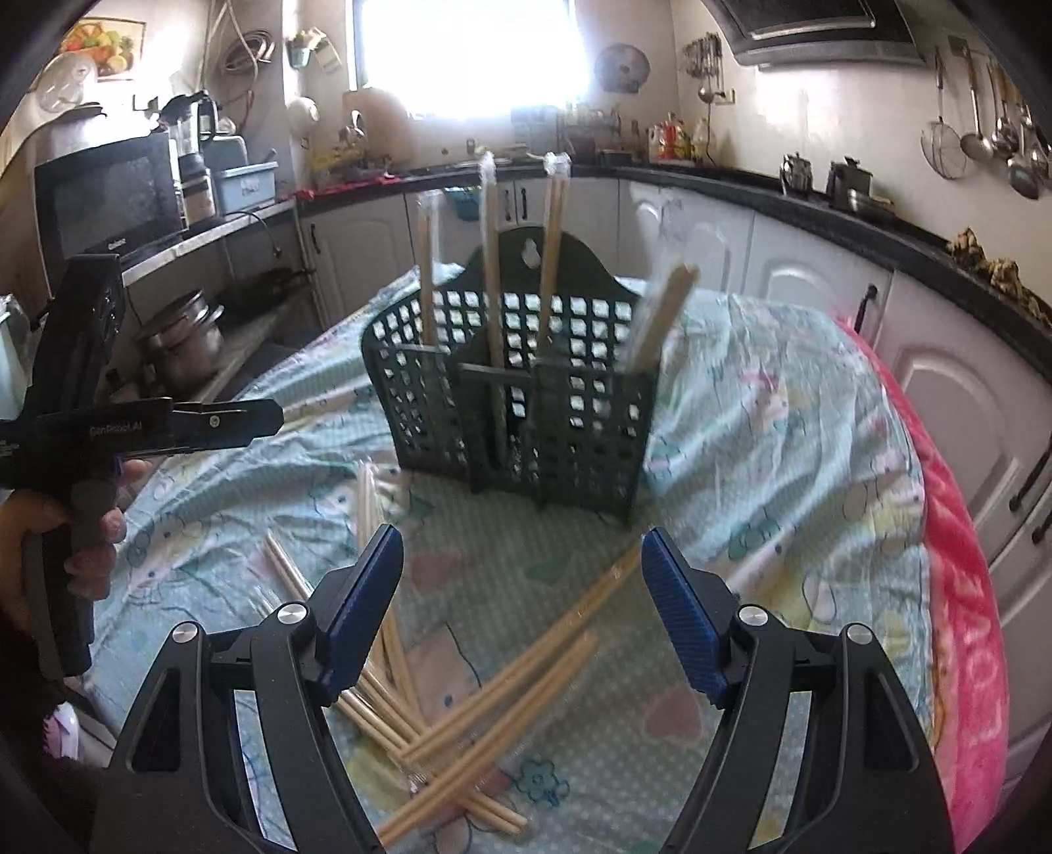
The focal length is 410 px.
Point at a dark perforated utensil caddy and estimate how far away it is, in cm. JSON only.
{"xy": [578, 416], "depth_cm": 21.1}
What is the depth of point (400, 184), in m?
1.230
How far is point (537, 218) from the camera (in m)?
1.387
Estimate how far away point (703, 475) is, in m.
0.269
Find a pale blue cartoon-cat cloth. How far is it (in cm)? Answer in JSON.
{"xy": [783, 470], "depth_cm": 26.3}
